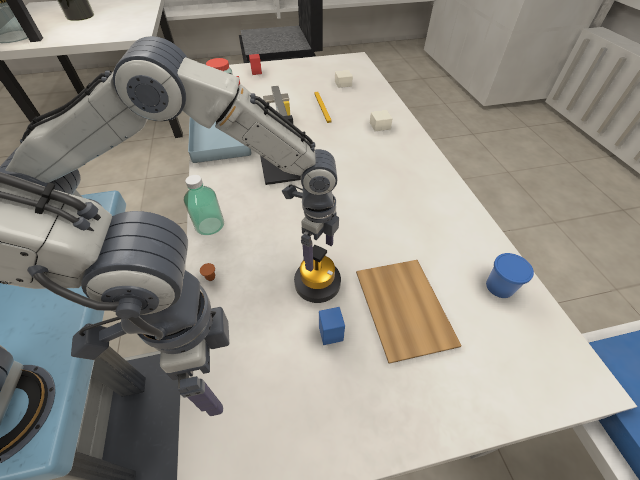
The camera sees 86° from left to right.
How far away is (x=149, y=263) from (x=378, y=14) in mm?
4400

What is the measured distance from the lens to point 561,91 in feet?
9.165

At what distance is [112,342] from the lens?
63.26 inches

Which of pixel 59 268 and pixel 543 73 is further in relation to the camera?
pixel 543 73

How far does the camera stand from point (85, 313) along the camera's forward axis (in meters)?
0.561

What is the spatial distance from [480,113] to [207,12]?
258.6cm

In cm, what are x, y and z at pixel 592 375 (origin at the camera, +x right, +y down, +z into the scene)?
(60.6, 30.1, 75.8)

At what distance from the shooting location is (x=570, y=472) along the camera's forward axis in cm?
127.3

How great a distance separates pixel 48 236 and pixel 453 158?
8.724 ft

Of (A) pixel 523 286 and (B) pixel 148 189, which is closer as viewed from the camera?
(A) pixel 523 286

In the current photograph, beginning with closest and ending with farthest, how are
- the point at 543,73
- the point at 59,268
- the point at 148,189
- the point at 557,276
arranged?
the point at 59,268 < the point at 557,276 < the point at 148,189 < the point at 543,73

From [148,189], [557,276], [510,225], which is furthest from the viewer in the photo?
[148,189]

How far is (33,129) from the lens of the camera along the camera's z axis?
0.535 metres

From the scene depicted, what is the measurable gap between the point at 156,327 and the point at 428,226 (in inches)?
35.53

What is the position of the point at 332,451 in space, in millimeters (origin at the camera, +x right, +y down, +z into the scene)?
(24, 412, 665)

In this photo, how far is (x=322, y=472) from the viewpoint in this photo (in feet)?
2.108

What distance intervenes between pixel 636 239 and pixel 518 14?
170.3cm

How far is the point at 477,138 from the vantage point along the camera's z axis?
2.698m

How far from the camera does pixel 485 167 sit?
8.067 feet

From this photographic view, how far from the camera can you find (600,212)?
7.085 feet

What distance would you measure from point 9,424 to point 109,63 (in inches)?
162.96

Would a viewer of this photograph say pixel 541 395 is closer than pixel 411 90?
Yes

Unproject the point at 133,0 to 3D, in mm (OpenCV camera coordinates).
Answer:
(-1466, -1883, 2681)
